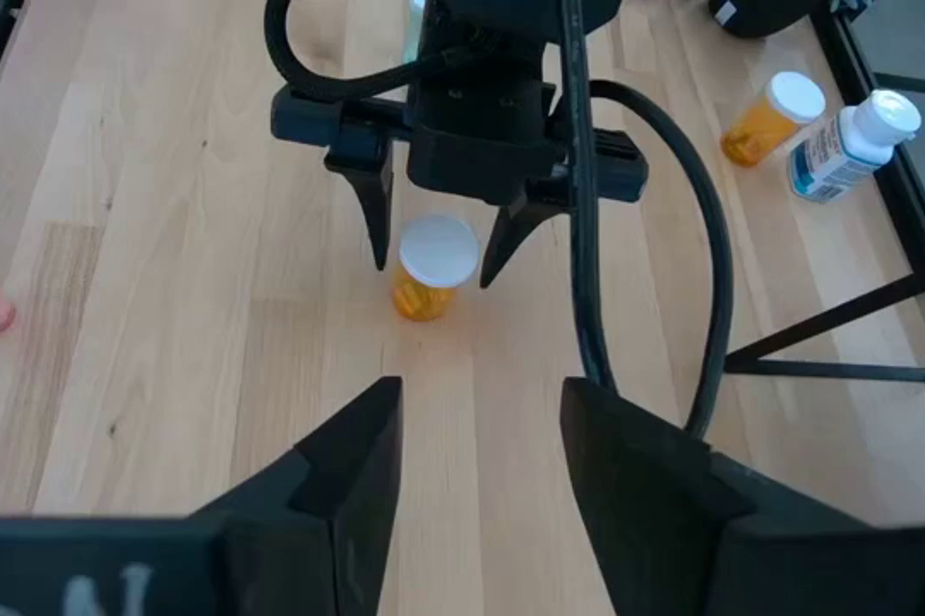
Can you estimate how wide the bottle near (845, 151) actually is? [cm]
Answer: About 5.2cm.
